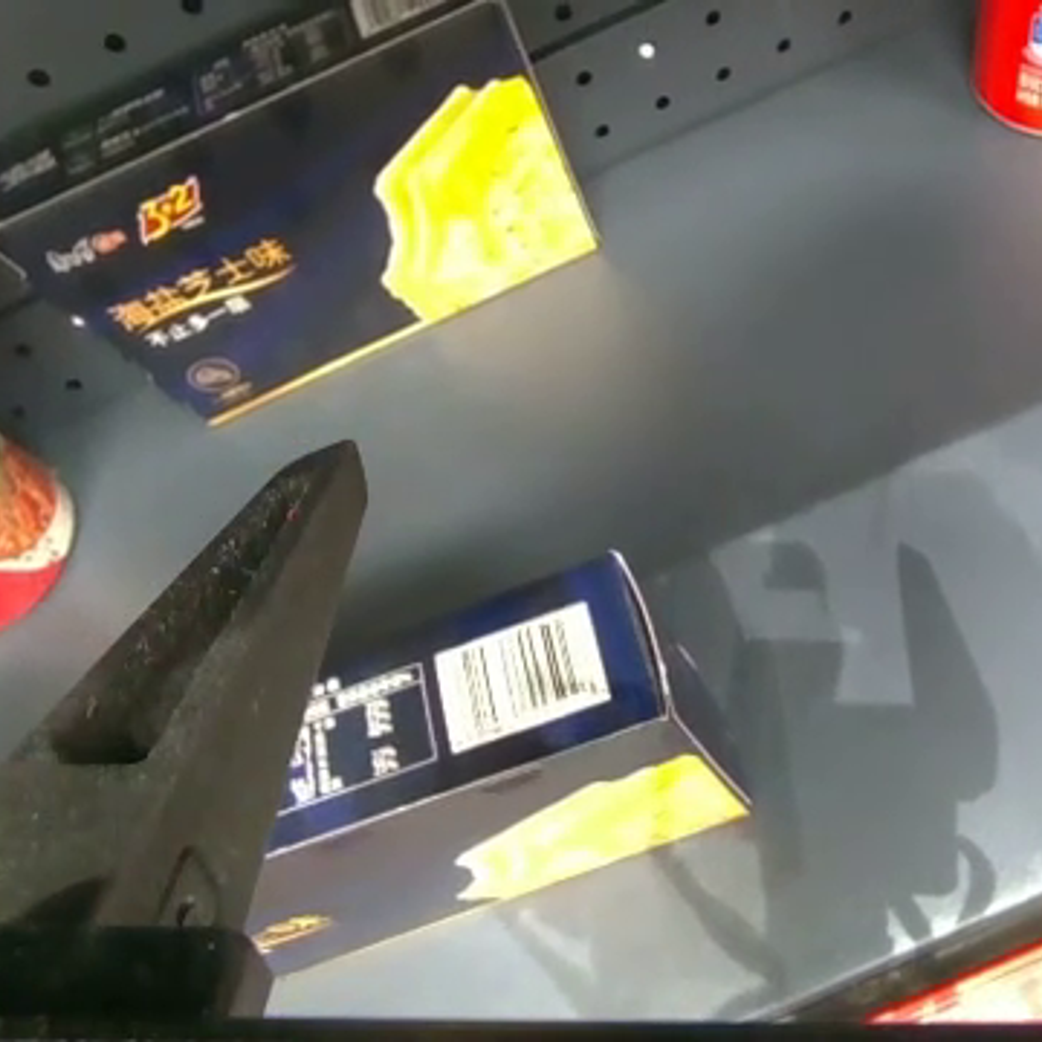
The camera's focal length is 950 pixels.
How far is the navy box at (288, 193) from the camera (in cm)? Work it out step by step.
Actual size ≈ 15.8 cm
Opposite edges: (52, 303), (530, 82)
Apparent size = √((530 − 52)² + (303 − 82)²) = 527 px
Depth = focal length × actual size / apparent size = 950 × 15.8 / 527 = 28.5 cm
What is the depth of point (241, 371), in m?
0.334
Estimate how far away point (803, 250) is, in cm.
32.5
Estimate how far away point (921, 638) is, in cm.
26.3
